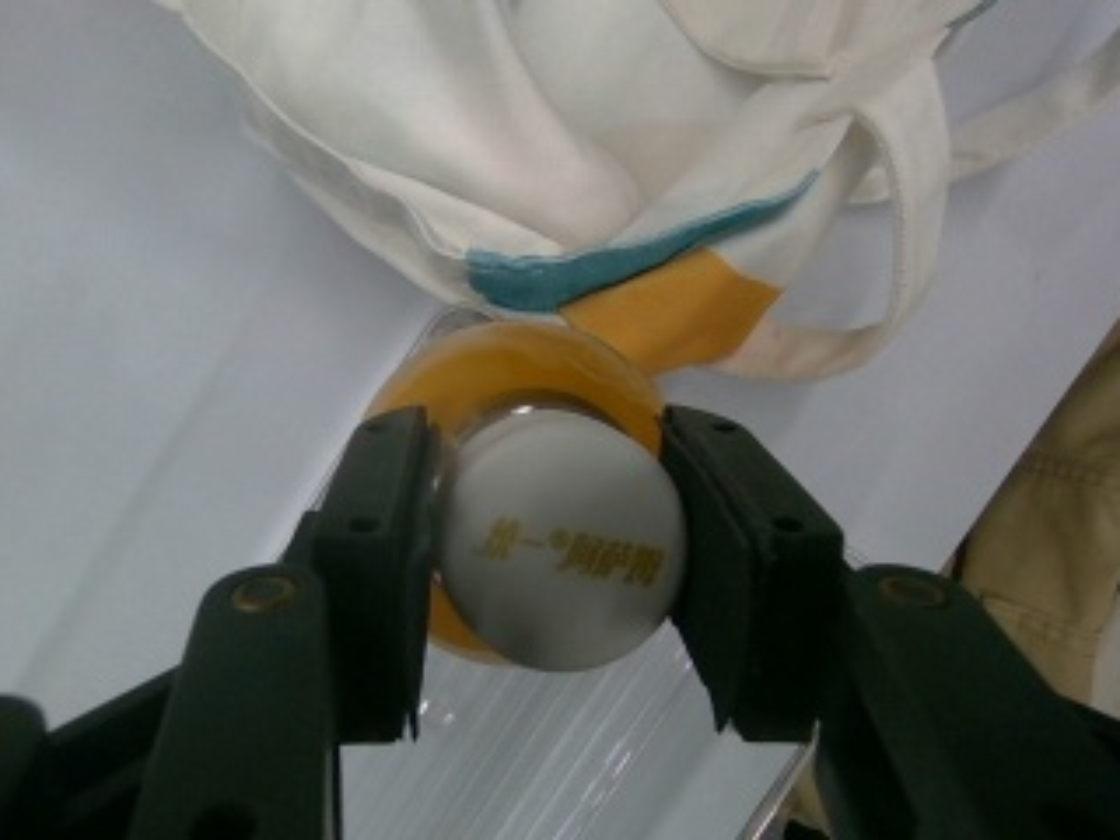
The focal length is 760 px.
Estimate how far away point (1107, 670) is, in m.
0.350
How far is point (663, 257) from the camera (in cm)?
19.1
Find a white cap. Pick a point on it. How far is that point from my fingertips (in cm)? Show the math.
Where the fingertips would meet: pixel (537, 470), depth ≈ 11.4 cm
White cap: pixel (561, 551), depth ≈ 8.8 cm
Ahead = object depth − fingertip depth = 8.8 − 11.4 = -2.6 cm
Right of the fingertips ≈ 0.1 cm
Down from the fingertips ≈ 0.8 cm
Distance = √(ahead² + right² + down²) = √((-2.6)² + 0.1² + 0.8²) = 2.7 cm
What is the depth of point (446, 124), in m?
0.208
